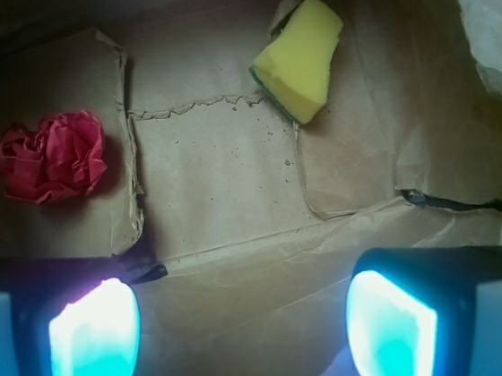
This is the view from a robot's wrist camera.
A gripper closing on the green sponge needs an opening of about 3.8 cm.
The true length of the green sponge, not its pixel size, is 6.1 cm.
